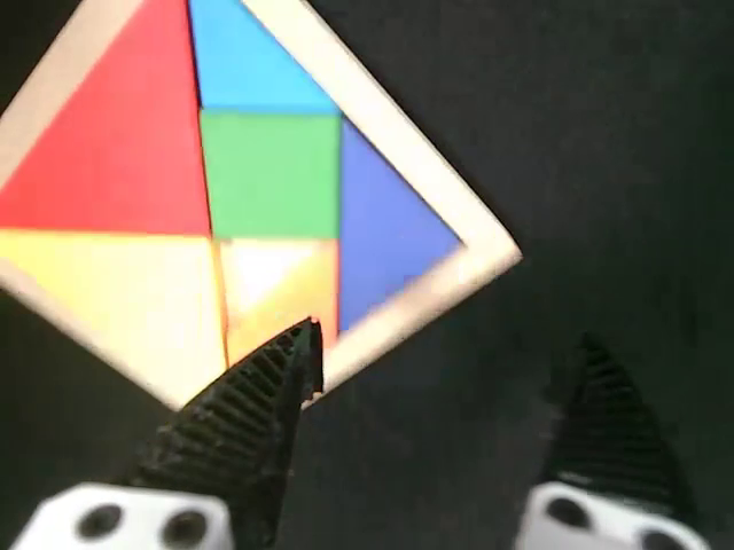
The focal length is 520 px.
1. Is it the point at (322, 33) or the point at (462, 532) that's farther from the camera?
The point at (462, 532).
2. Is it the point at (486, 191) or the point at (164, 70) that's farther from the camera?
The point at (486, 191).
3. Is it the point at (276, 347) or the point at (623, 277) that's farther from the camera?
The point at (623, 277).
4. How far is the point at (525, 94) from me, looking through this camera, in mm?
About 140 millimeters.
